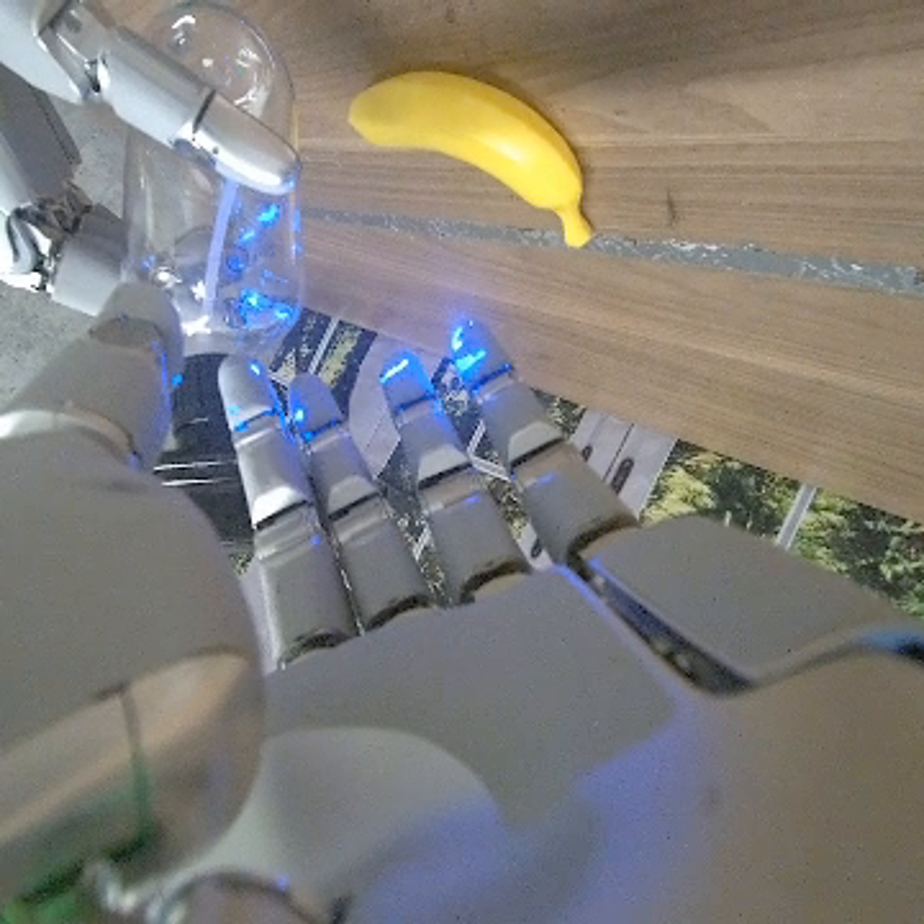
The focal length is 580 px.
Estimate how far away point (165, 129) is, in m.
0.17
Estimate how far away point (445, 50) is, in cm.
30.5
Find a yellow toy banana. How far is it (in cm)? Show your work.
Pixel: (429, 111)
Edge pixels: (375, 85), (581, 190)
Apparent size = sqrt((581 - 375)^2 + (190 - 85)^2) = 231 px
Actual size: about 13.1 cm
Distance = focal length * actual size / apparent size = 580 * 13.1 / 231 = 32.9 cm
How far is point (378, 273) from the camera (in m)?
0.65
